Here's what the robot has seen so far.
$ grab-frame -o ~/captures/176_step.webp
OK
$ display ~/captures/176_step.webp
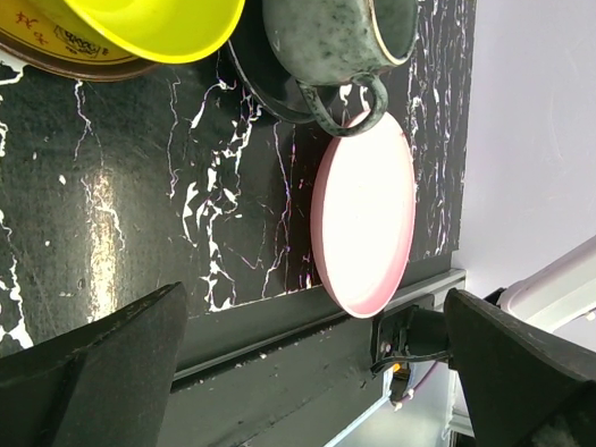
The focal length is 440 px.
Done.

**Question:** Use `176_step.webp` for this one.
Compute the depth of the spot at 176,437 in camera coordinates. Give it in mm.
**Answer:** 272

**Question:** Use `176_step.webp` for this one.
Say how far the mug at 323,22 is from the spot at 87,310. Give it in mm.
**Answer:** 204

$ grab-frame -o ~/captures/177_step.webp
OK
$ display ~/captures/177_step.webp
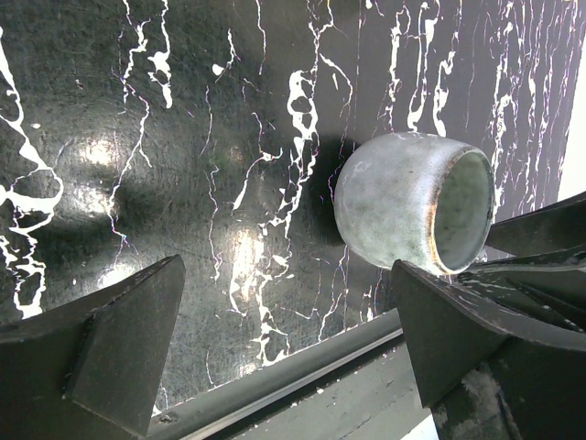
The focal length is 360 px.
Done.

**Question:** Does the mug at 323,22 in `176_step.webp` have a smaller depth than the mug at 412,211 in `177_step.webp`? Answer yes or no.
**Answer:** no

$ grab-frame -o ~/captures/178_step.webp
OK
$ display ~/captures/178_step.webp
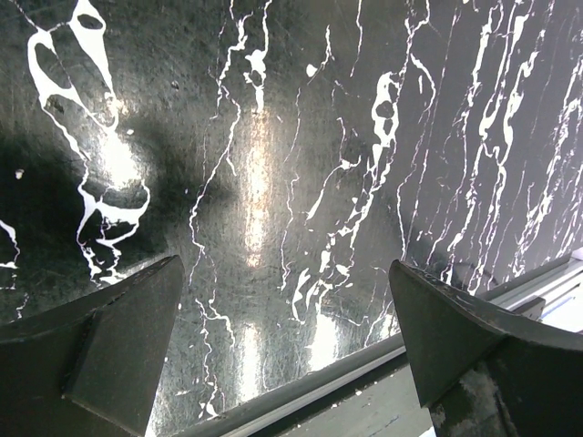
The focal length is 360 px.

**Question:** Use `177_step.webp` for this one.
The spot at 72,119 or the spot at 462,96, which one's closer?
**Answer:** spot at 72,119

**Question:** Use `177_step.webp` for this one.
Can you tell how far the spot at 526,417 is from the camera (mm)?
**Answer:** 68

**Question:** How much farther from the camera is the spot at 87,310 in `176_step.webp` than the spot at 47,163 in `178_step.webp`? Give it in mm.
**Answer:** 100

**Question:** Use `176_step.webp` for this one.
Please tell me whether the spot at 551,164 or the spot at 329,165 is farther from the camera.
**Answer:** spot at 551,164

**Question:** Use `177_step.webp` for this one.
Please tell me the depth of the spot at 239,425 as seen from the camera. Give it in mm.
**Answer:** 255

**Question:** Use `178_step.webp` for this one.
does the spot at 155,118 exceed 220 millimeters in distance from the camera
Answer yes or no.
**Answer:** no

